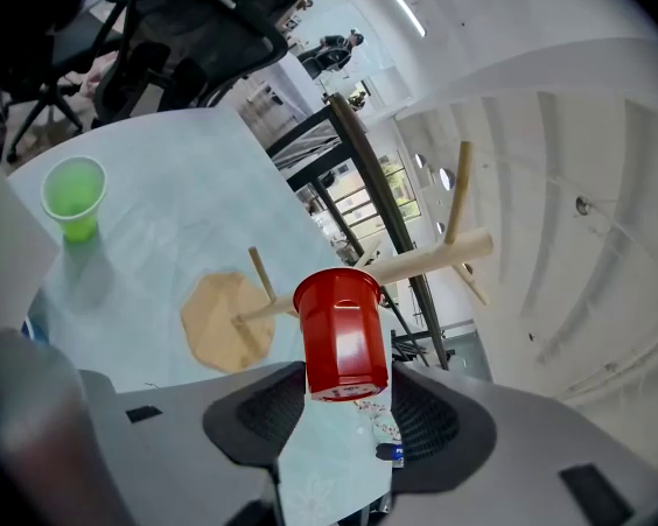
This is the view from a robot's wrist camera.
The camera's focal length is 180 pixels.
> Of the surface at column 459, row 304 and the trunk at column 438, row 257, which lies nearer to the camera?
A. the surface at column 459, row 304
B. the trunk at column 438, row 257
B
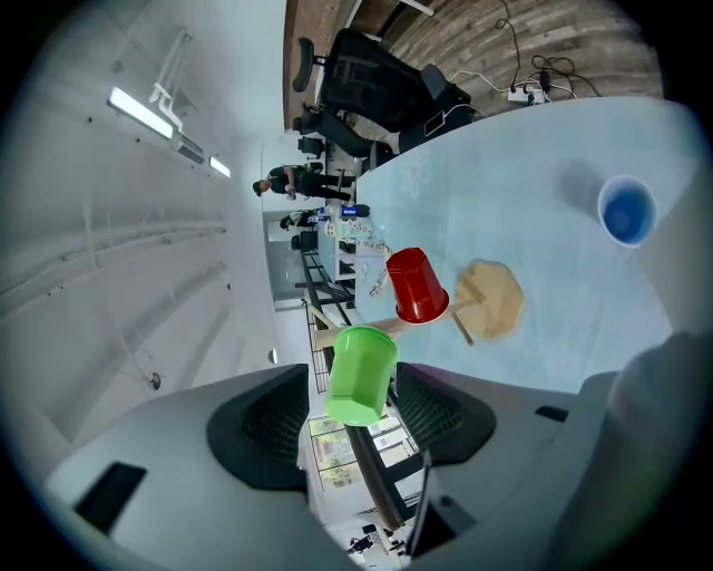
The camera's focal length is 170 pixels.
> Of the green cup at column 362, row 374 and the red cup at column 418, row 287, which lies nearer to the camera?
A. the green cup
B. the red cup
A
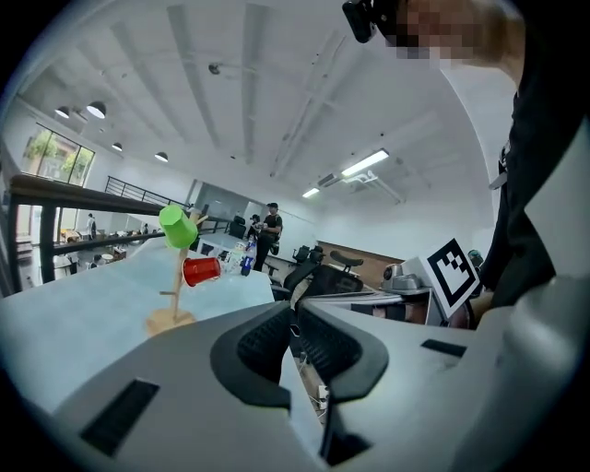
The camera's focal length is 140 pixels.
> Of the green cup at column 178, row 227 and the surface at column 369, row 253, which lies nearer to the camera?
A. the green cup at column 178, row 227
B. the surface at column 369, row 253
A
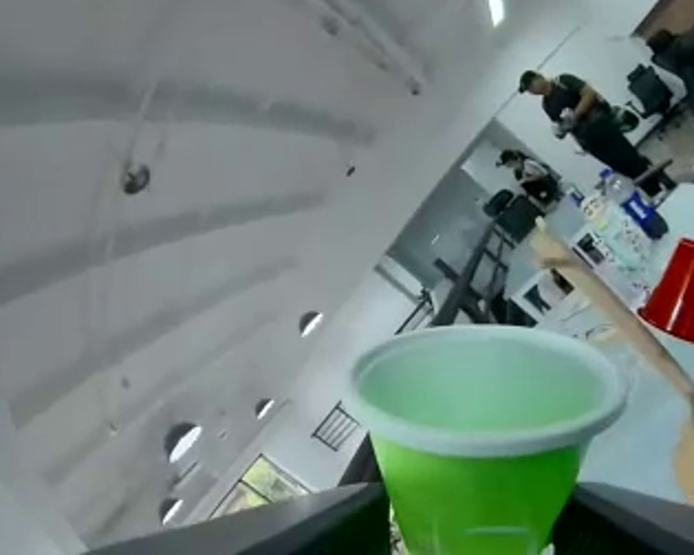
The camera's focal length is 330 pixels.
> Of the surface at column 604, row 230 and the surface at column 318, row 388, which lies nearer to the camera?
A. the surface at column 318, row 388
B. the surface at column 604, row 230
B
